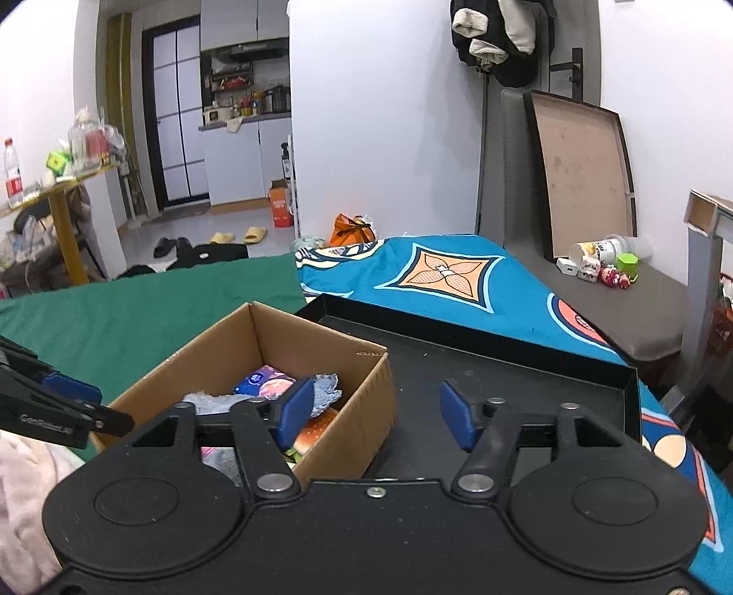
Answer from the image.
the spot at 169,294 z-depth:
56 centimetres.
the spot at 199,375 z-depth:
27 centimetres.
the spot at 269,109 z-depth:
246 centimetres.
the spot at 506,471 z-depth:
6 centimetres.
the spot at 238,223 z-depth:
232 centimetres.
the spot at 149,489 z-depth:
5 centimetres.
